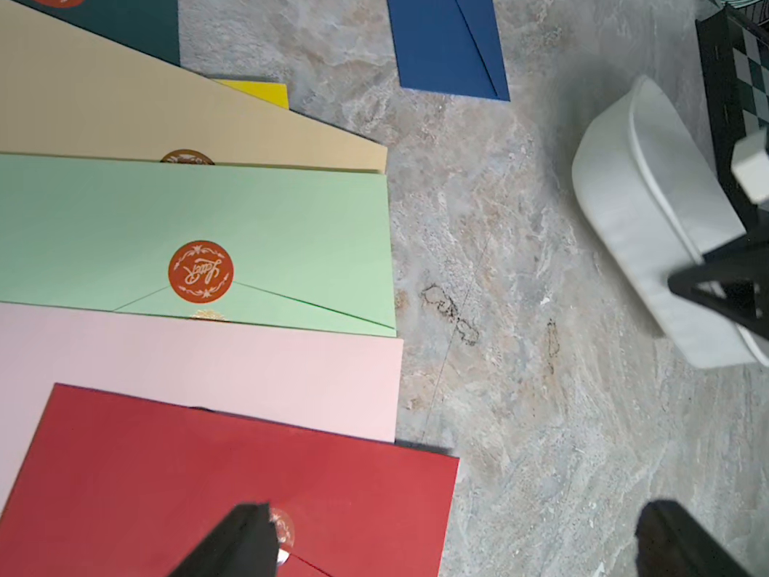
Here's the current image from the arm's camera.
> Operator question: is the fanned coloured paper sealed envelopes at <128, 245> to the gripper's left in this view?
Yes
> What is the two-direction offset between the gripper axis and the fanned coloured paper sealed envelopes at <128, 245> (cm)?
Move 16.1 cm left and 2.2 cm down.
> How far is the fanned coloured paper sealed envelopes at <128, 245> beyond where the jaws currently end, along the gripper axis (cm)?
15.1 cm or so.
